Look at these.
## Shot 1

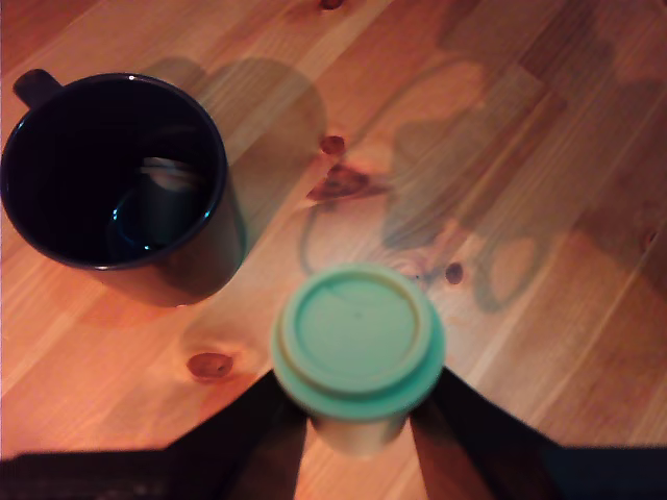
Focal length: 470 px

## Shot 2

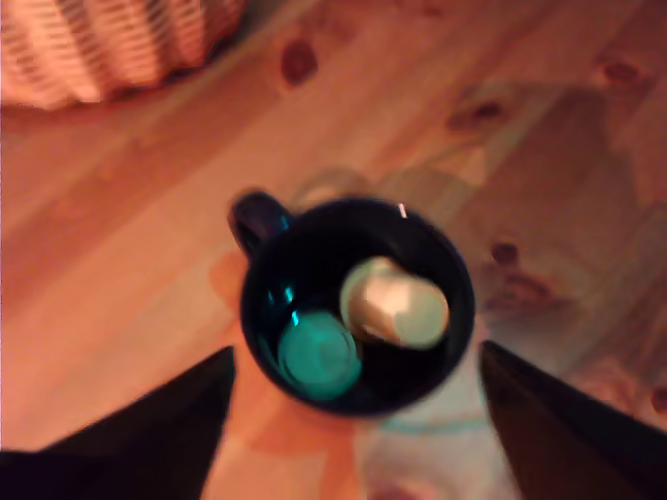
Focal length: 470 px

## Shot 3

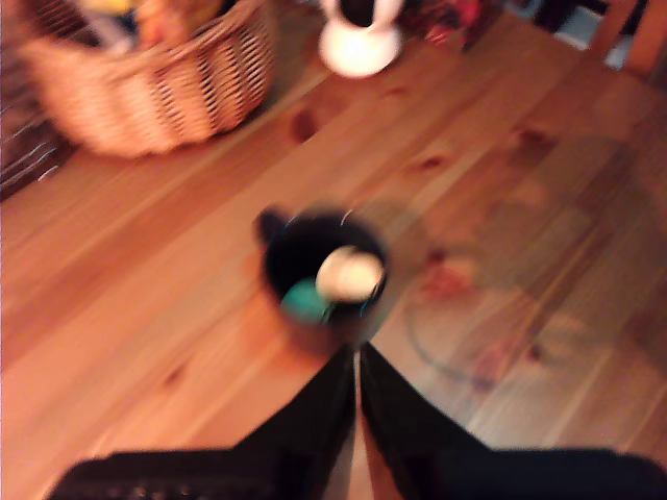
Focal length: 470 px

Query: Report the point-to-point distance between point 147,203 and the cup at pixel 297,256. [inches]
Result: 7.1 in.
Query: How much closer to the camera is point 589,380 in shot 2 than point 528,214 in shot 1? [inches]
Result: 1.9 in.
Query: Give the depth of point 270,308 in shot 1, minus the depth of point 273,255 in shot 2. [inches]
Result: 3.7 in.
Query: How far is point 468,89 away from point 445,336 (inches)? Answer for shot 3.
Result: 11.0 in.
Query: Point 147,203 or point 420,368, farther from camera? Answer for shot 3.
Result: Point 147,203.
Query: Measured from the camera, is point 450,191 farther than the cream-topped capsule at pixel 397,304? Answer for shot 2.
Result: Yes.
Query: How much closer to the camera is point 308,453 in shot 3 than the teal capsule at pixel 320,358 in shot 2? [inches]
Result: 5.0 in.
